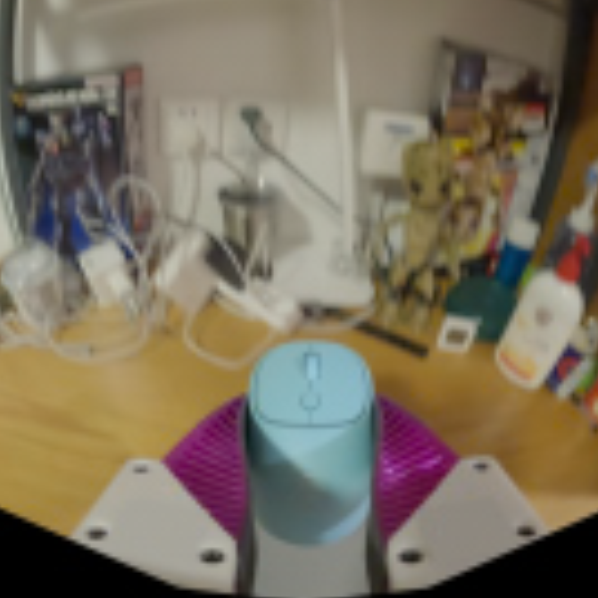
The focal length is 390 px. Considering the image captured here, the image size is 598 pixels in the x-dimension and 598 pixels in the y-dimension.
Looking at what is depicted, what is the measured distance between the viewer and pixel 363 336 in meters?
0.501

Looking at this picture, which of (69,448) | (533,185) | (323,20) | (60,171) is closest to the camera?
(69,448)

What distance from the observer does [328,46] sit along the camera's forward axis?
0.442 metres

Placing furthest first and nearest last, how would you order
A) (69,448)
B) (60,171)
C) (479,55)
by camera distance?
(60,171) > (479,55) > (69,448)

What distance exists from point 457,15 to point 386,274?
39.5cm

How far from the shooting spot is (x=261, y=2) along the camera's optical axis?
40.0 cm

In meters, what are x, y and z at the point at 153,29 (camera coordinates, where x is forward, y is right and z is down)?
(0.409, -0.202, -0.359)

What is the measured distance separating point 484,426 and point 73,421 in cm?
44.7

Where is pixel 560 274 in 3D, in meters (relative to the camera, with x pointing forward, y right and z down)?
(0.354, 0.282, -0.018)

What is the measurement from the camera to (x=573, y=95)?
436mm

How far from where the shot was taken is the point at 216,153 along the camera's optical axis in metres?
0.524

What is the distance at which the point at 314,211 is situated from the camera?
593 mm

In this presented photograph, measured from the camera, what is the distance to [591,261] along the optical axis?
447 mm

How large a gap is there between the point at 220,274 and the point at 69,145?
27.5 cm

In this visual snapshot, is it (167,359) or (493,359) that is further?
(493,359)

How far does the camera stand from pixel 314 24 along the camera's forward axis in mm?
422

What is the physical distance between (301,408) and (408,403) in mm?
317

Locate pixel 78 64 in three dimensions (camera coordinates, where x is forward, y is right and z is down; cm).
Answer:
(42.4, -32.8, -32.8)

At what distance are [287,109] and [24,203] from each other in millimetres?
424

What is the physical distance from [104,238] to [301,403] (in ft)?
1.607

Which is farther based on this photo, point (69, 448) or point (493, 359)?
point (493, 359)

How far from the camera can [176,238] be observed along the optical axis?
1.993 feet

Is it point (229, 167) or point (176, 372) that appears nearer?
point (176, 372)
